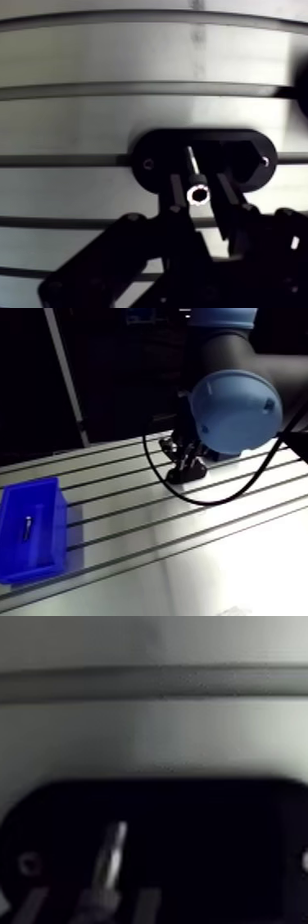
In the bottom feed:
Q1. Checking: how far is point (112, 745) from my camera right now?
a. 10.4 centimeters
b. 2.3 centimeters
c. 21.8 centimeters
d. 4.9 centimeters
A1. c

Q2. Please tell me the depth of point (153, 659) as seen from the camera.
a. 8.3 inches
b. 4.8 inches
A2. a

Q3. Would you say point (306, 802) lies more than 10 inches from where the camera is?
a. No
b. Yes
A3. a

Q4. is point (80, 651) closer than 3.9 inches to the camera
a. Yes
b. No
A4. b

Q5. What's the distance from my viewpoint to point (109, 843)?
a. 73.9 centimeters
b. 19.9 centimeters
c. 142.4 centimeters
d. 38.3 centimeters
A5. b

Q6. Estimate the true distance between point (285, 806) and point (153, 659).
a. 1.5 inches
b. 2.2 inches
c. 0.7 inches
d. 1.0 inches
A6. b

